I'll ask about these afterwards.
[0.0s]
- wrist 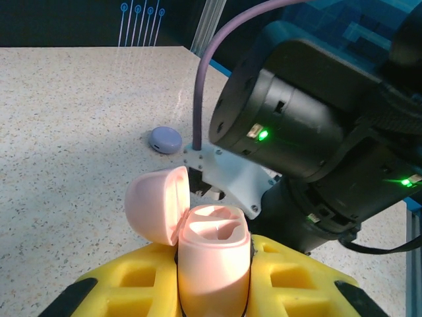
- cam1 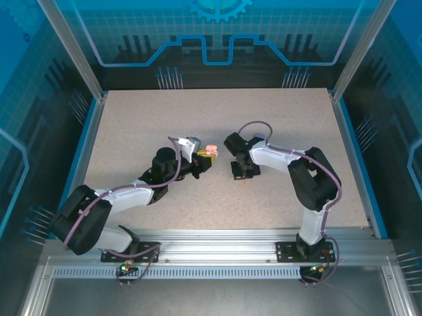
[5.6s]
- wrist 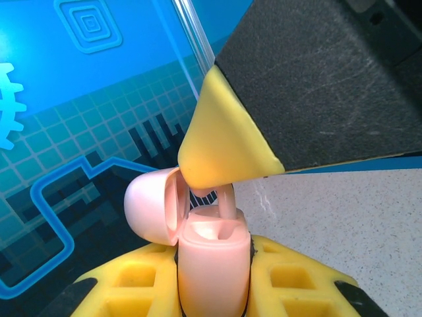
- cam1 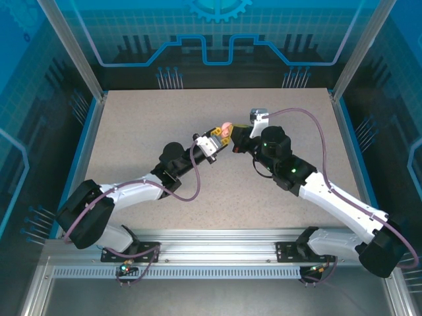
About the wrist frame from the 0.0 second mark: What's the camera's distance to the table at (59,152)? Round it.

Maybe 31 centimeters.

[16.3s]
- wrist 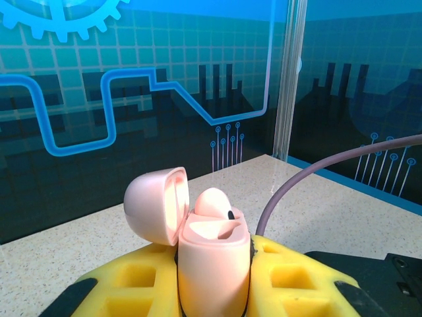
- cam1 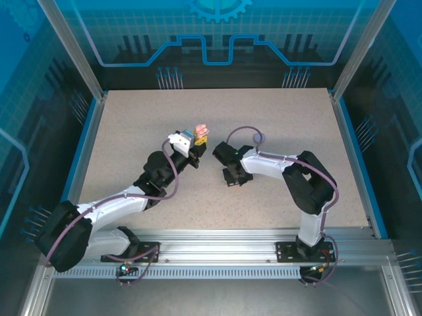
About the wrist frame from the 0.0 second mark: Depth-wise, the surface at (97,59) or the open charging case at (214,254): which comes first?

It's the open charging case at (214,254).

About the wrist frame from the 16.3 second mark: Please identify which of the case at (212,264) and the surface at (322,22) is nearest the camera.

The case at (212,264) is closer to the camera.

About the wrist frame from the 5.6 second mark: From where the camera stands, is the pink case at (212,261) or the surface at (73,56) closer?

The pink case at (212,261).

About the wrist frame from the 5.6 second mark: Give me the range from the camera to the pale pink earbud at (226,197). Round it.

9 centimeters.

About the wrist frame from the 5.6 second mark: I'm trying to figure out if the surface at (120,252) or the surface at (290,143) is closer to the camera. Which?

That would be the surface at (290,143).

